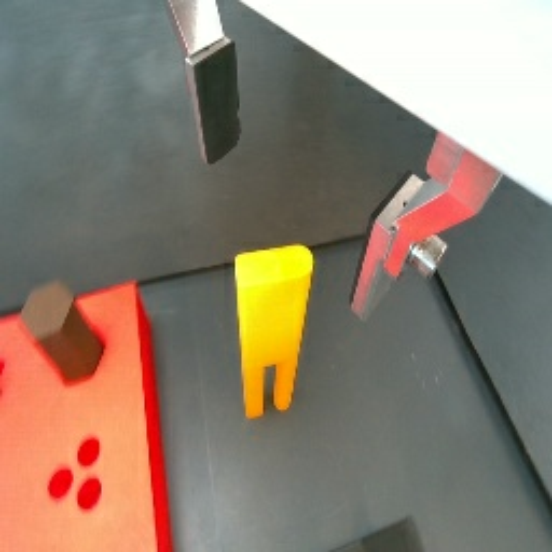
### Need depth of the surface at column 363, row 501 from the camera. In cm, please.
25.9 cm

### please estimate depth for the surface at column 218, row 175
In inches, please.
13.0 in

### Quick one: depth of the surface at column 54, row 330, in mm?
205 mm

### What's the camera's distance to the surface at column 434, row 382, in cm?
30.4 cm

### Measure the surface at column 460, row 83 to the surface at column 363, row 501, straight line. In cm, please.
25.6 cm

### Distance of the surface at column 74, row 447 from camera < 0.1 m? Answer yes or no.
no

